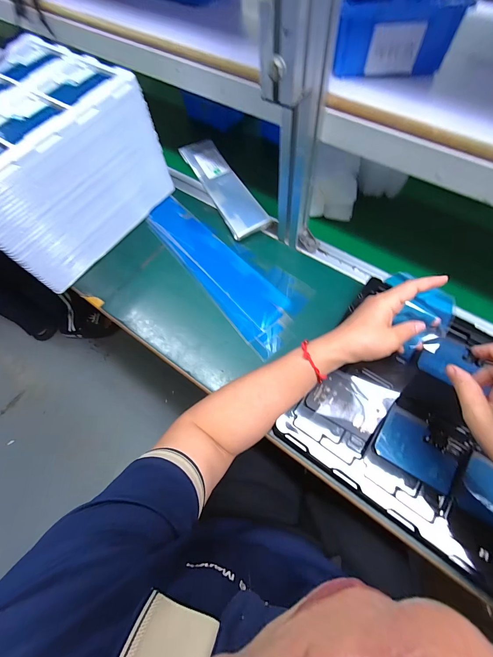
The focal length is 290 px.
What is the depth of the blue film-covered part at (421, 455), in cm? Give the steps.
Opposite edges: (381, 426), (455, 473)
Real size ≈ 11.1 cm
Size in pixels = √((455 - 381)² + (473 - 426)²) = 88 px
Depth = focal length × real size / size in pixels = 290 × 11.1 / 88 = 36.6 cm
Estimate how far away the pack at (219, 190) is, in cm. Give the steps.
Opposite edges: (197, 142), (255, 232)
Real size ≈ 22.1 cm
Size in pixels = √((255 - 197)² + (232 - 142)²) = 107 px
Depth = focal length × real size / size in pixels = 290 × 22.1 / 107 = 59.9 cm
